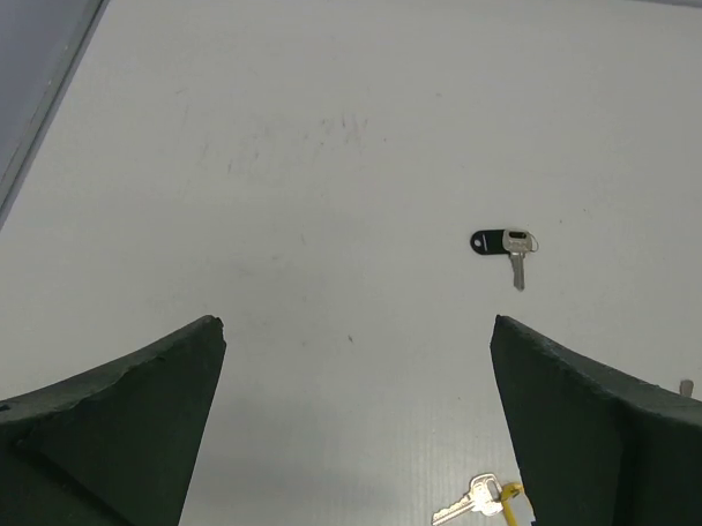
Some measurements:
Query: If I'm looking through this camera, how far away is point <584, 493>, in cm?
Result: around 8.5 cm
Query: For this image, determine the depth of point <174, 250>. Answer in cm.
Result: around 36.4 cm
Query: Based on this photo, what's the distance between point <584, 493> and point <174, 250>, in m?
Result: around 0.339 m
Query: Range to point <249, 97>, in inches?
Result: around 16.9 in
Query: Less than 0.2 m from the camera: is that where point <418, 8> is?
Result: no
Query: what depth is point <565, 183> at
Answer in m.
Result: around 0.402 m
